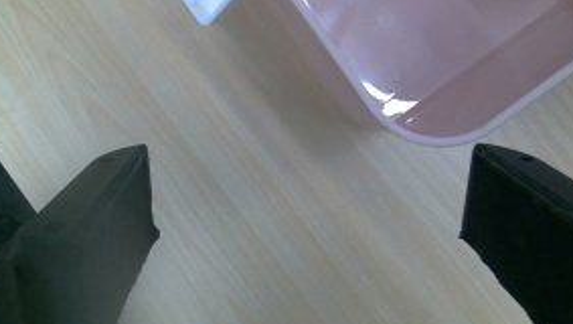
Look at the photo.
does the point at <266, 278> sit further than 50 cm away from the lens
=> no
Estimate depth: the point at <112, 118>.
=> The depth is 27.0 cm.
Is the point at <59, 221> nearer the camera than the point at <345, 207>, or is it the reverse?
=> The point at <59, 221>, I think.
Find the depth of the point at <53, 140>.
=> I'd say 27.3 cm.
